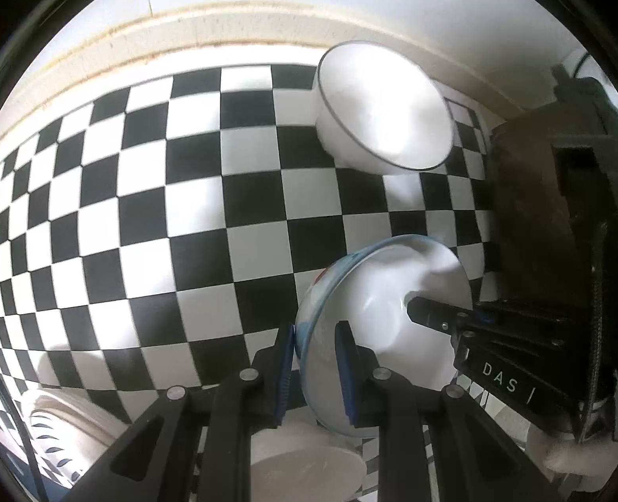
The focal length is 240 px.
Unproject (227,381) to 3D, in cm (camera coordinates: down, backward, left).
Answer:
(4.4, -7.1, 2.8)

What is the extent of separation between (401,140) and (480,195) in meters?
0.143

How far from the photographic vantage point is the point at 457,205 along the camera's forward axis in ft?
0.758

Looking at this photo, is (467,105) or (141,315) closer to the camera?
(141,315)

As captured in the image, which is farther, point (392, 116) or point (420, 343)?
point (392, 116)

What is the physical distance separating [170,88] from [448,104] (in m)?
0.318

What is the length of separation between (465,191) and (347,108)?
0.166 m

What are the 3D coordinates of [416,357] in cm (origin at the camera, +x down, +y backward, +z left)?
(7.7, -15.2, -7.9)

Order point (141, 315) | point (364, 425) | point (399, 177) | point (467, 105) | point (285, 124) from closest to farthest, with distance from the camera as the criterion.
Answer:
point (364, 425), point (141, 315), point (285, 124), point (399, 177), point (467, 105)

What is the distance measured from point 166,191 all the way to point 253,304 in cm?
10.8

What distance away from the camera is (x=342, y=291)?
6.53 inches

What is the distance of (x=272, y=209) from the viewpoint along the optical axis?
17.6 cm

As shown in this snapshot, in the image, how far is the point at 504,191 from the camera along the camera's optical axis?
0.643 ft

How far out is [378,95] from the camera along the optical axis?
7.33 inches

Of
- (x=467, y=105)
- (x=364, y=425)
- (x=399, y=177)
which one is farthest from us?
(x=467, y=105)

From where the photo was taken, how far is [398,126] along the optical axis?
195mm

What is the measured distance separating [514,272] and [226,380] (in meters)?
0.289

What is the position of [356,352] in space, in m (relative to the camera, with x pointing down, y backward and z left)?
(0.041, -0.090, -0.019)

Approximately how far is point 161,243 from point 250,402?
0.447 ft

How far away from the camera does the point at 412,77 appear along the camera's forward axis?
14.8cm

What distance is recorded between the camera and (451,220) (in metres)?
0.227

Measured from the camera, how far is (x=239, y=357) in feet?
0.552

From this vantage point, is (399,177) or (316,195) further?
(399,177)
